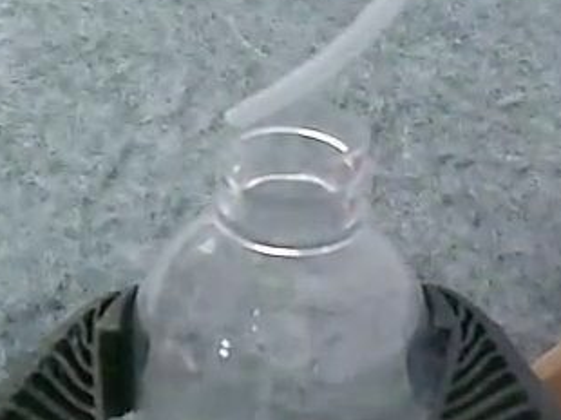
Input: What depth does the camera see the dip tube @ (393, 11) at? A rough figure will do.
Output: Around 32 cm.
Input: Give me the range from the camera to pixel (248, 368). A rough figure will do.
Output: 12 cm from the camera.
Input: Pixel (279, 368): more than 30 cm from the lens or not? Return a boolean.
Output: false
Input: Checking: how far is pixel (49, 140) from my camera right now? A rough figure will do.
Output: Looks like 28 cm.
Input: What's the camera depth reading for pixel (460, 267)? A rough figure will do.
Output: Roughly 27 cm from the viewpoint.
Input: Between the dip tube @ (393, 11) and pixel (281, 85), how far is it? A rough figure will do.
Output: I get 6 cm.
Input: Checking: how far is pixel (281, 85) from my camera right now? A rough figure will do.
Output: It's roughly 30 cm from the lens.
Input: Range to pixel (187, 294)? A rough figure will do.
Output: Around 12 cm.
